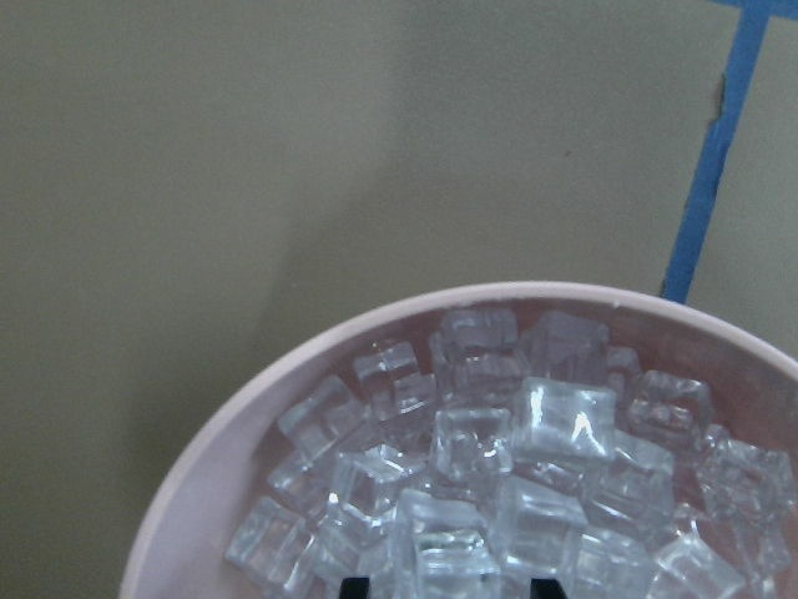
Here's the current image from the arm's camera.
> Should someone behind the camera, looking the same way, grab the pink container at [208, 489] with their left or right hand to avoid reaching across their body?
left
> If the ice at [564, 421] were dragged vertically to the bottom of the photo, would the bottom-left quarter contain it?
no
